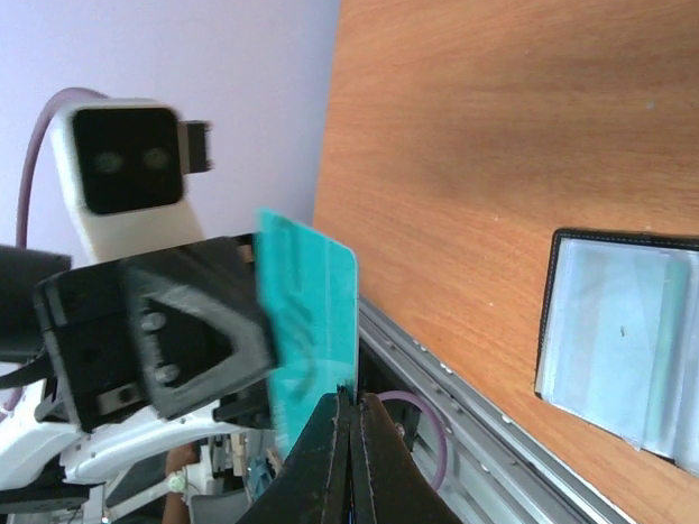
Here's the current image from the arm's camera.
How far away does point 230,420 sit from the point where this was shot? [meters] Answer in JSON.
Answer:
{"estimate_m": 0.387}
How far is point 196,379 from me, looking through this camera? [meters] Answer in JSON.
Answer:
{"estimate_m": 0.155}
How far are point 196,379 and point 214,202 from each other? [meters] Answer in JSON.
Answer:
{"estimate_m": 0.536}
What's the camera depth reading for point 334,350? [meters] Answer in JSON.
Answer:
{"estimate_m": 0.101}
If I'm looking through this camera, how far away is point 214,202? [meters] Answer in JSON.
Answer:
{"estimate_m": 0.654}
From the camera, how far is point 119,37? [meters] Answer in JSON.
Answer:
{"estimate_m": 0.547}
